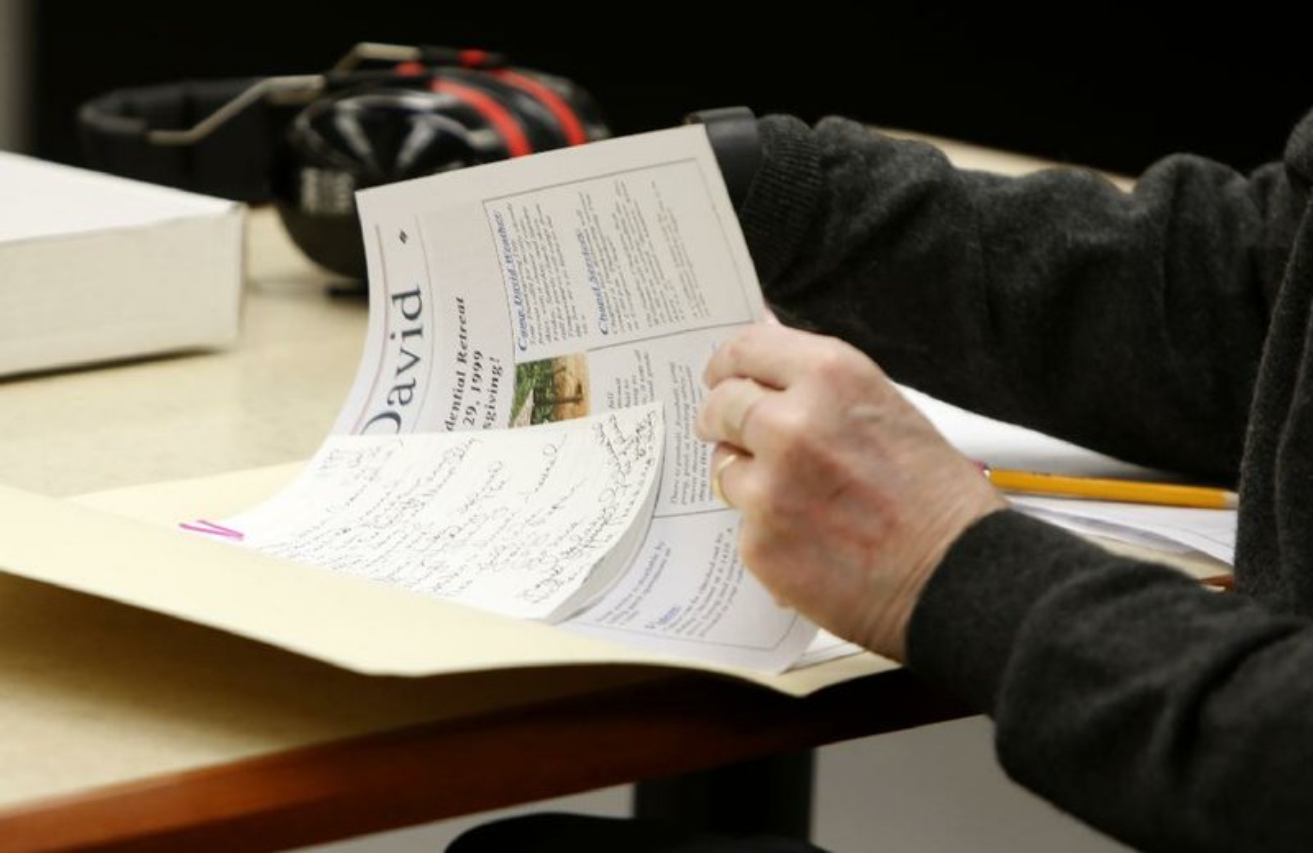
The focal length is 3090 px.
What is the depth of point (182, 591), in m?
1.179
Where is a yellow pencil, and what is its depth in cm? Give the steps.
Location: (1113, 489)
Edge pixels: (982, 469), (1235, 499)
Span in pixels = √((1235 − 982)² + (499 − 469)²) = 255 px
Real span ≈ 12.1 cm
Distance from the camera = focal length × real span / span in pixels = 3090 × 12.1 / 255 = 146.6 cm
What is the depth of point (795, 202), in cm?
150.3
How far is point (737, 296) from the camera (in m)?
1.308
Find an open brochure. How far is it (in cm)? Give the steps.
Location: (545, 402)
Edge pixels: (540, 619), (550, 156)
Span in pixels = √((550 − 540)² + (619 − 156)²) = 463 px
Real span ≈ 19.8 cm
Distance from the camera = focal length × real span / span in pixels = 3090 × 19.8 / 463 = 132.1 cm
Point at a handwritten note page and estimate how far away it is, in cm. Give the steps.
Location: (476, 510)
Edge pixels: (227, 527), (654, 497)
Span in pixels = √((654 − 227)² + (527 − 497)²) = 428 px
Real span ≈ 18.3 cm
Distance from the camera = focal length × real span / span in pixels = 3090 × 18.3 / 428 = 132.1 cm
